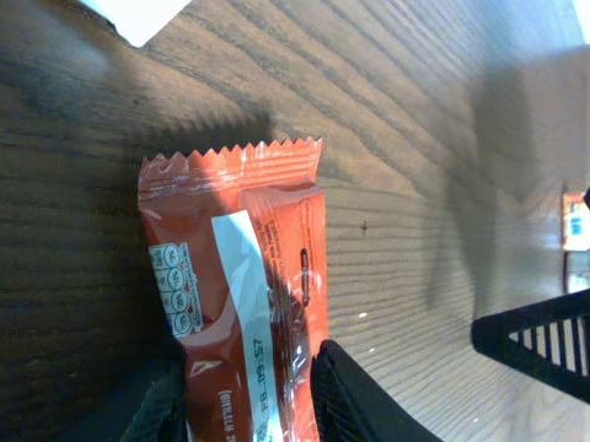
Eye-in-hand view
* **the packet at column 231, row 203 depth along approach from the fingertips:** 0.5 inches
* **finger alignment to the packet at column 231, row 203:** left by 0.1 inches and up by 1.4 inches
